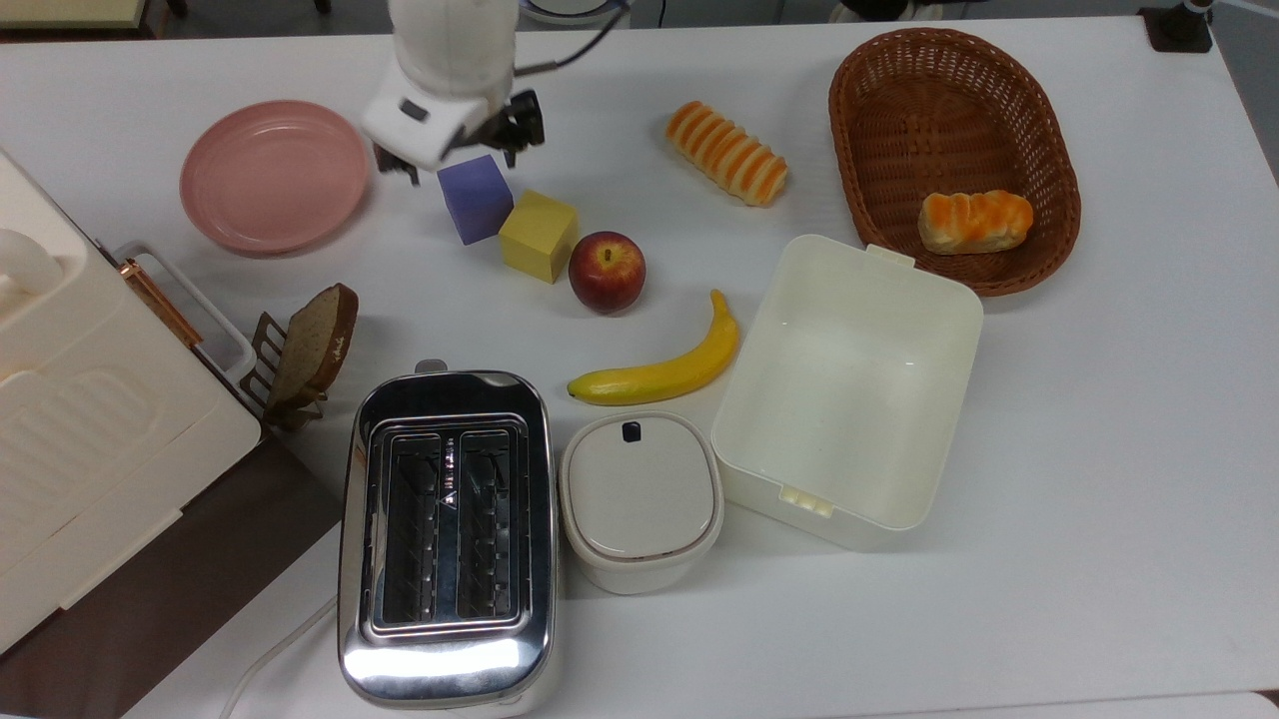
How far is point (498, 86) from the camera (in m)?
0.659
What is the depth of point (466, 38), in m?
0.578
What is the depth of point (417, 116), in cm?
65.2
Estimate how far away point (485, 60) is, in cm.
62.0
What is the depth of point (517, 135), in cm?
82.5
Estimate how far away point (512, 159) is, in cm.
85.4
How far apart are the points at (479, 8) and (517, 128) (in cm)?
27.0
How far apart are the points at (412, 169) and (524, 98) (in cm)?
12.4
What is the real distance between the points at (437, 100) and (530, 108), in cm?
13.9
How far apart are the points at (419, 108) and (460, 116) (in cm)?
3.0
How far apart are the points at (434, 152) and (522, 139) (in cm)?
18.6
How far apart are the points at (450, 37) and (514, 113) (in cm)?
20.3
